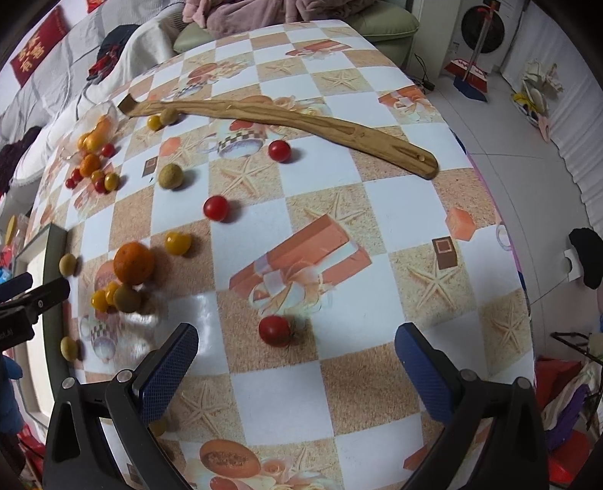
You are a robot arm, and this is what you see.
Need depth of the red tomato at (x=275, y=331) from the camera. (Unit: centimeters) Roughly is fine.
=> 14 centimeters
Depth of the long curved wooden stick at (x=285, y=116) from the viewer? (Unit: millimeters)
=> 210 millimeters
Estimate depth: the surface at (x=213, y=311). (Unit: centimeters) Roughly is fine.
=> 16 centimeters
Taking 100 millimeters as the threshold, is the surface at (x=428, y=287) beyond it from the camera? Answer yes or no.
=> yes
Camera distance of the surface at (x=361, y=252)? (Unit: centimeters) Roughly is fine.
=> 17 centimeters
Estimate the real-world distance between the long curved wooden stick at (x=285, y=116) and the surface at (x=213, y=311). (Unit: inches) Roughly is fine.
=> 8 inches
